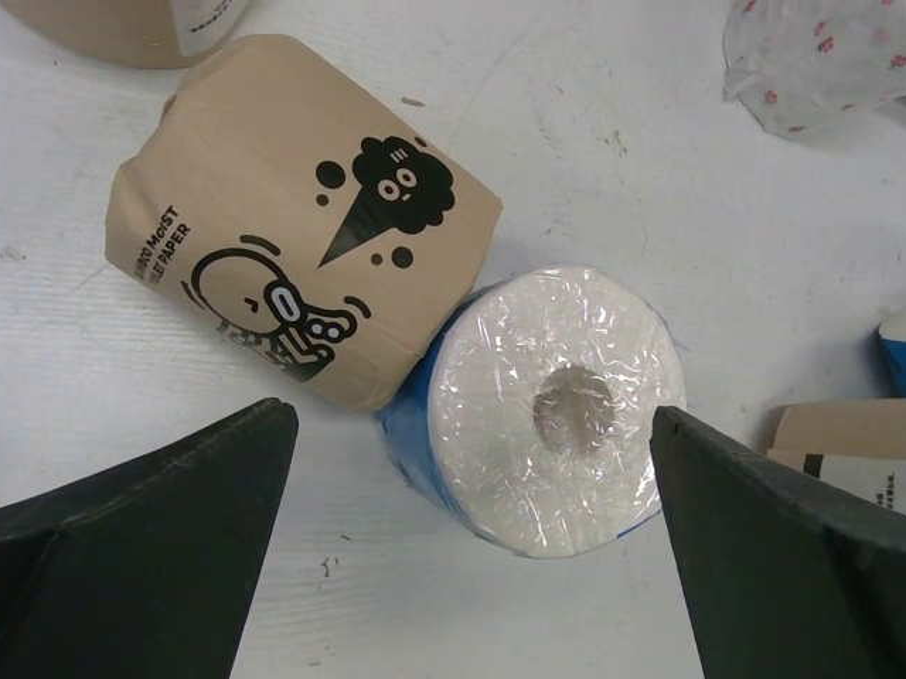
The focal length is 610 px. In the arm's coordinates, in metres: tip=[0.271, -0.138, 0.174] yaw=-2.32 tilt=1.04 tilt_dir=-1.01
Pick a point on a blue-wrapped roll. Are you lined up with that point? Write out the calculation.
Blue-wrapped roll: pixel (559, 410)
Spot straight below the gripper: (382, 412)
Gap right in the picture ~ 0.059 m
Gap up in the picture ~ 0.001 m
Picture right, in the arm's axes = (cos(yaw), sin(yaw)) = (cos(-2.32), sin(-2.32)) = (-0.681, -0.732)
Picture up, in the arm's axes = (-sin(yaw), cos(yaw)) = (0.732, -0.681)
Move = gap right * picture right + gap up * picture up = 0.059 * (-0.681, -0.732) + 0.001 * (0.732, -0.681) = (-0.039, -0.044) m
Target = tip + move = (0.271, -0.138) + (-0.039, -0.044) = (0.232, -0.182) m
Length of the move = sqrt((-0.039)**2 + (-0.044)**2) = 0.059 m
Lined up (within 0.02 m)? 0.059 >= 0.02, so no
